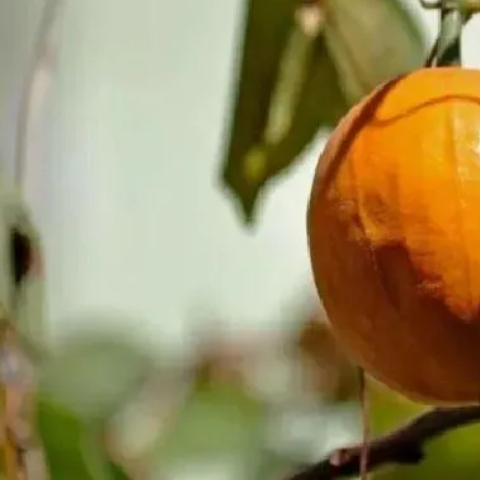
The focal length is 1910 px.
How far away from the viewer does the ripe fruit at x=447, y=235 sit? About 13.0 in.
